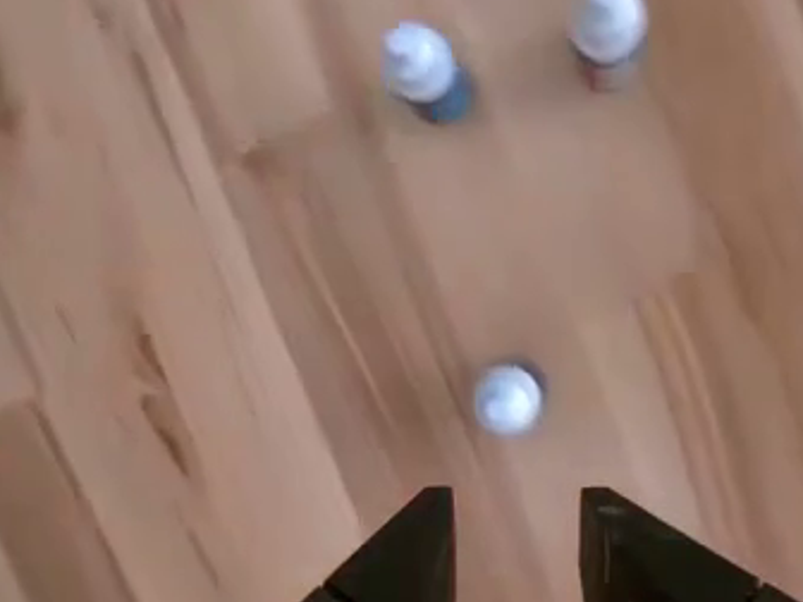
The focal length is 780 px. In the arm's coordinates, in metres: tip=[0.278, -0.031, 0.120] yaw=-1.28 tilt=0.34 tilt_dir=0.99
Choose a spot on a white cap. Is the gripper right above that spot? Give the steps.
White cap: at (610, 25)
Where the gripper would land: (582, 403)
Error right in the picture ≈ 0.007 m
Error up in the picture ≈ 0.097 m
Picture right, in the arm's axes = (cos(yaw), sin(yaw)) = (cos(-1.28), sin(-1.28)) = (0.287, -0.958)
Picture up, in the arm's axes = (-sin(yaw), cos(yaw)) = (0.958, 0.287)
Move = error right × picture right + error up × picture up = 0.007 × (0.287, -0.958) + 0.097 × (0.958, 0.287) = (0.095, 0.021) m
Target = tip + move = (0.278, -0.031) + (0.095, 0.021) = (0.373, -0.010) m
Length of the move = √(0.095² + 0.021²) = 0.097 m
Lined up (within 0.02 m)? 0.097 ≥ 0.02, so no
